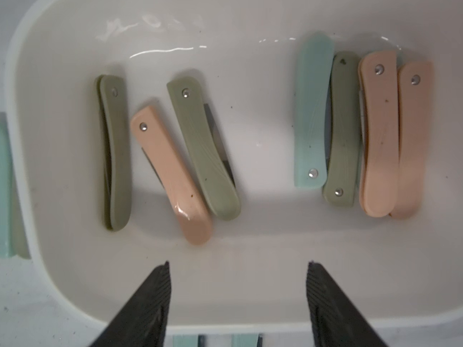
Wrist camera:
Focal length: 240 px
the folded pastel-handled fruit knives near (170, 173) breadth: 2.1 centimeters
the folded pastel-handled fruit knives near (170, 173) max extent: 9.9 centimeters
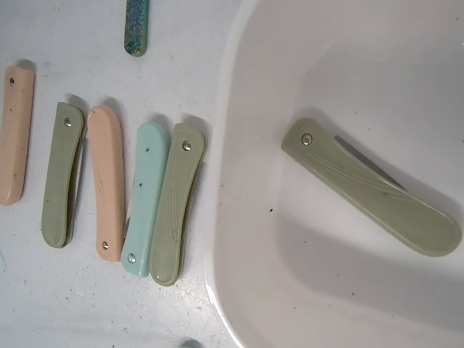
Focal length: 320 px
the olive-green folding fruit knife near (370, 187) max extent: 10.4 centimeters
